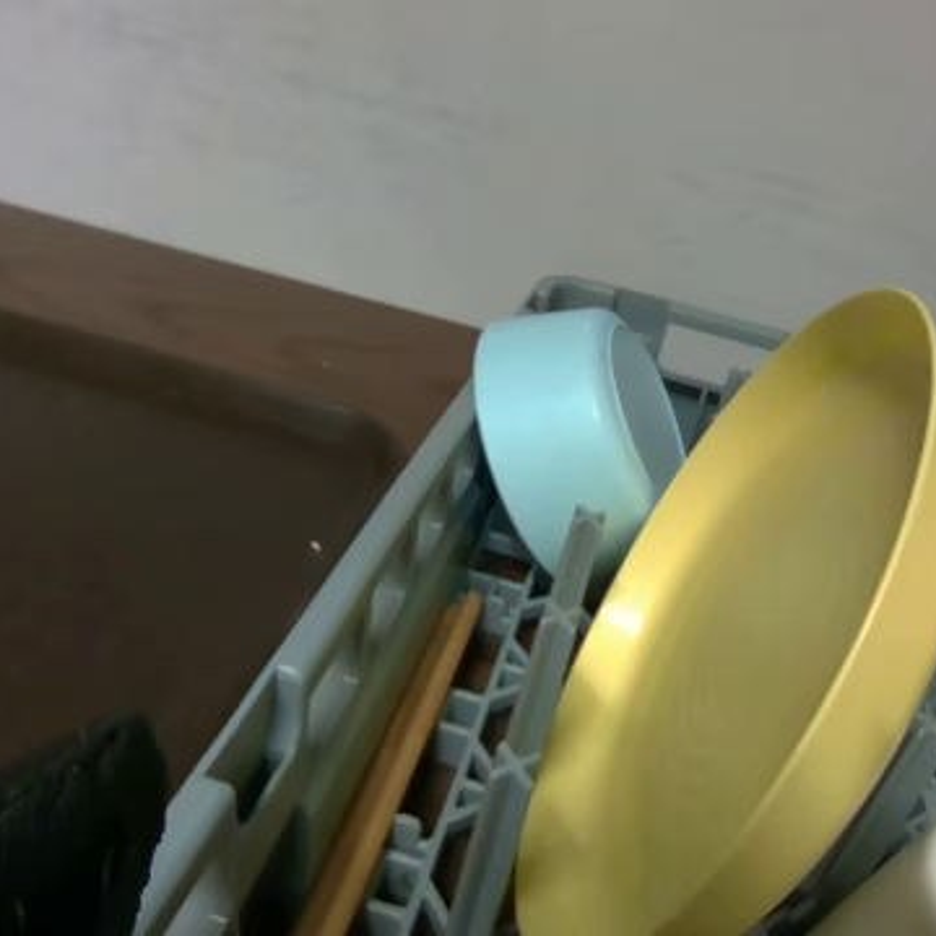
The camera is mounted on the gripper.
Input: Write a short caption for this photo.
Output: Colorful dishes in a gray rack
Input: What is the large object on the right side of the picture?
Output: A yellow plate
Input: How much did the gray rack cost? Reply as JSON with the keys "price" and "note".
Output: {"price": null, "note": "The photo doesn't show what the rack cost, so I can't tell."}
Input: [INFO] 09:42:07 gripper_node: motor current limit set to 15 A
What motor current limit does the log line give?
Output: The motor current limit is set to 15 A.
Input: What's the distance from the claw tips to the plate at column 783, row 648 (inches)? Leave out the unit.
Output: 6.2
